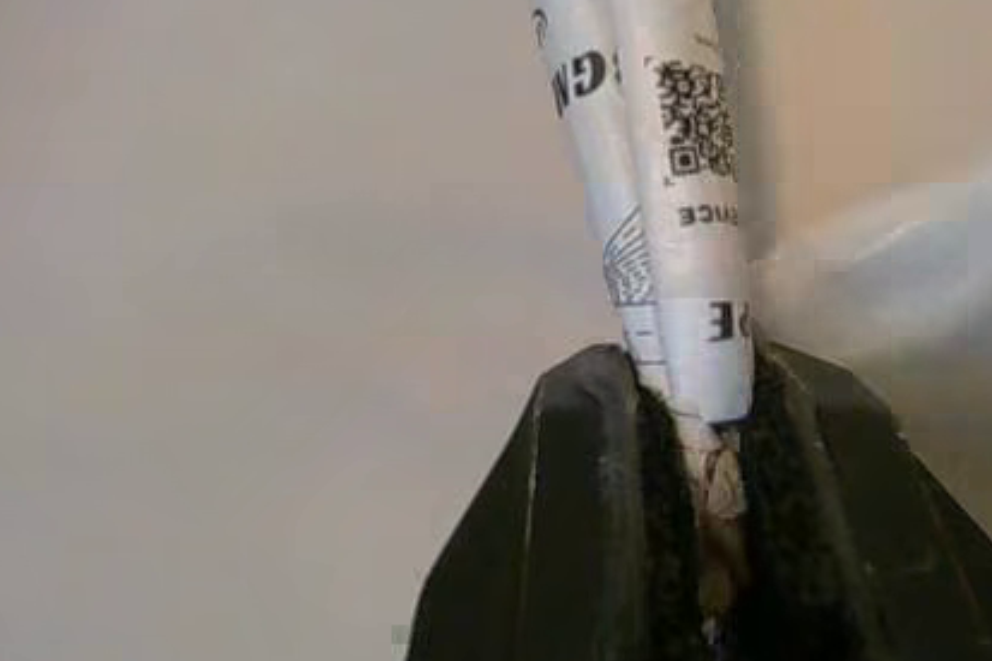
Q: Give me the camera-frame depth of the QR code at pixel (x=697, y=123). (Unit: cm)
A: 8.7
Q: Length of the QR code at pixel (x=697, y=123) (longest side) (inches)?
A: 0.4
